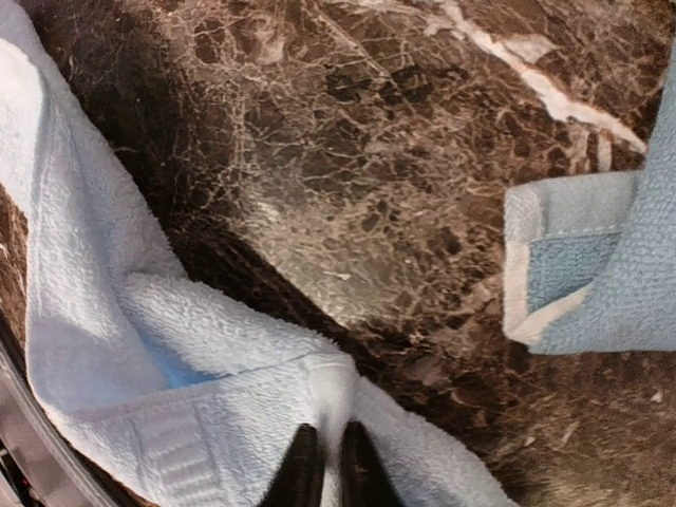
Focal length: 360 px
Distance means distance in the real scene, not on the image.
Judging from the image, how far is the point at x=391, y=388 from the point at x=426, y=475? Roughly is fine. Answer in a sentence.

I get 31 mm.

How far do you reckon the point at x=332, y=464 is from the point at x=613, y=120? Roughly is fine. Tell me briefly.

Somewhere around 115 mm.

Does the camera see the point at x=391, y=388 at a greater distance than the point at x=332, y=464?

yes

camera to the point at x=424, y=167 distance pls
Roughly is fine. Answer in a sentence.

I'd estimate 92 mm.

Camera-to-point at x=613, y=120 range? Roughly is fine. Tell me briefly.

Around 69 mm.

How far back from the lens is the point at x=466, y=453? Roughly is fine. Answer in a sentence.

The camera is 89 mm from the point at x=466, y=453.

